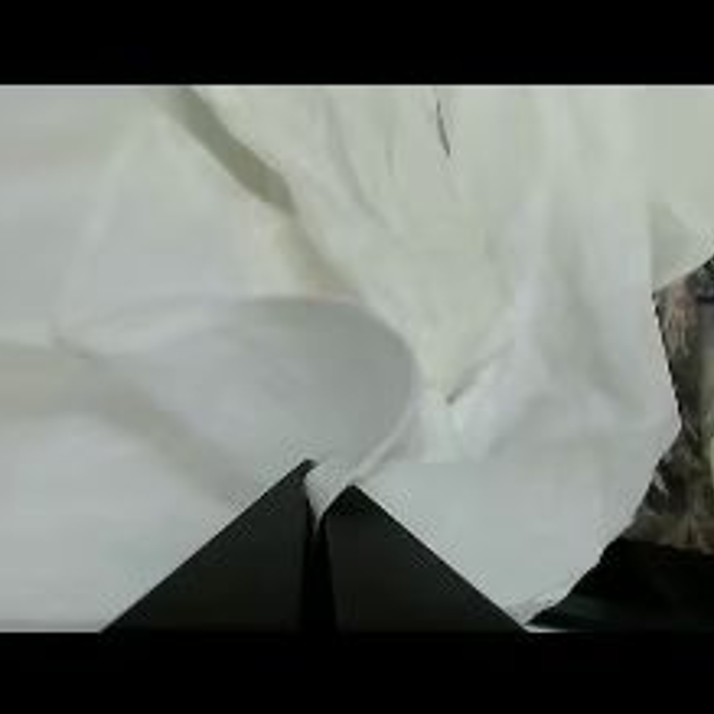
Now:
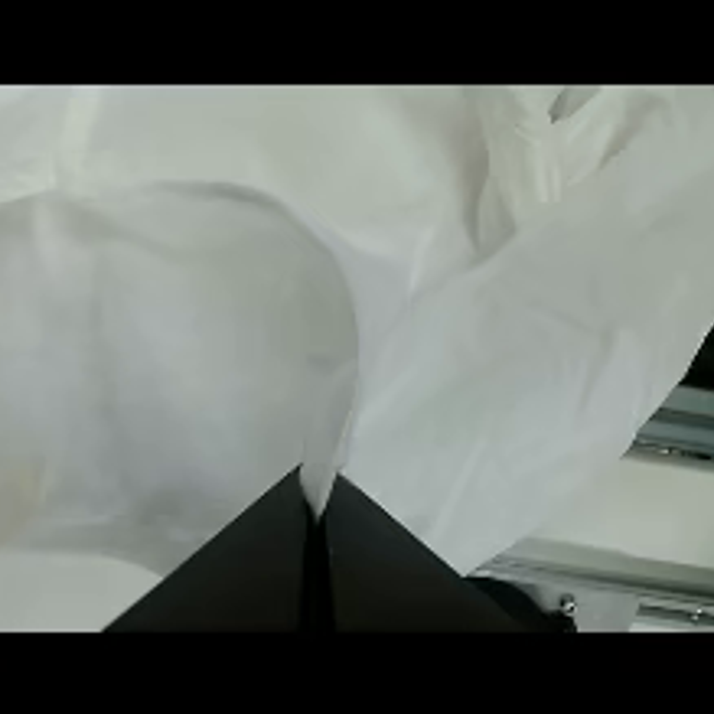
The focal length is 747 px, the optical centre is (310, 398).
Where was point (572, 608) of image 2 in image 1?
out of view
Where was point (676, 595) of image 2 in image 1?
out of view
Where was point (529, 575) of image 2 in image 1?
out of view
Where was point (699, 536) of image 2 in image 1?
out of view
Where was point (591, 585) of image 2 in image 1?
out of view
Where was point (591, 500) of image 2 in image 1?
out of view
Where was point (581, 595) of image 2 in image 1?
out of view
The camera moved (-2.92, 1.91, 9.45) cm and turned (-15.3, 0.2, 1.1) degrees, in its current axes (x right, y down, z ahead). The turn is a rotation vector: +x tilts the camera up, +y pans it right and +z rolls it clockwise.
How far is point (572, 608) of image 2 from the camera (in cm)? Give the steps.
In image 1: out of view, so can't triangulate
Estimated depth ≈ 42.7 cm
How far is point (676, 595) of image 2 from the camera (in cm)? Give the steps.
In image 1: out of view, so can't triangulate
Estimated depth ≈ 43.8 cm
